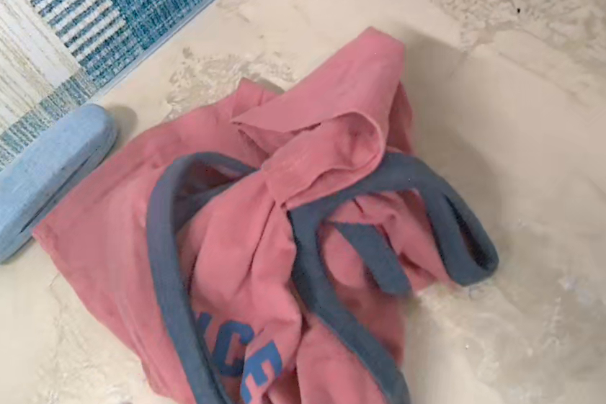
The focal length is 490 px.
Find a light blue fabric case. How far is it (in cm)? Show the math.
Location: (37, 193)
Edge pixels: (11, 162), (57, 203)
Apparent span = sqrt((57 - 11)^2 + (203 - 162)^2) = 62 px
Physical span ≈ 5.2 cm
Distance = focal length * physical span / apparent span = 490 * 5.2 / 62 = 41.1 cm
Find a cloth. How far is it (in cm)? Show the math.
Location: (247, 276)
Edge pixels: (176, 402), (481, 227)
Apparent span = sqrt((481 - 176)^2 + (402 - 227)^2) = 352 px
Physical span ≈ 18.2 cm
Distance = focal length * physical span / apparent span = 490 * 18.2 / 352 = 25.3 cm
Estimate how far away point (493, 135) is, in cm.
32.3
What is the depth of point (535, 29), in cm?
35.5
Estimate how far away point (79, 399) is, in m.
0.324
